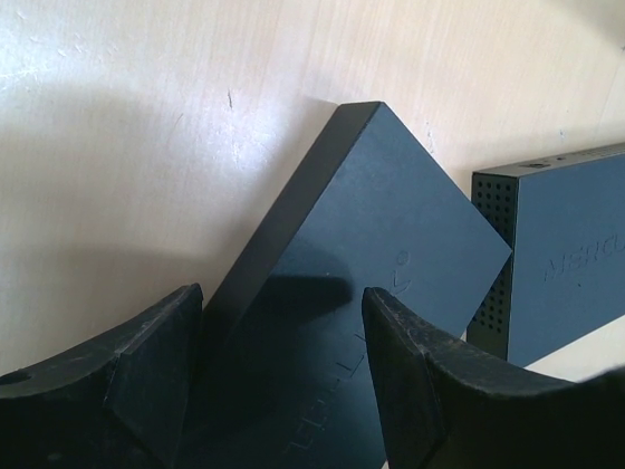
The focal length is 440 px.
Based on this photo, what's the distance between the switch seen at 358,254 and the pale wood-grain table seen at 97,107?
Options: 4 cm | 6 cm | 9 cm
9 cm
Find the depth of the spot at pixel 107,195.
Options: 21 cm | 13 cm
13 cm
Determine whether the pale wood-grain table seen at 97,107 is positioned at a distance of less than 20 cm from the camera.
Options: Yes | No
Yes
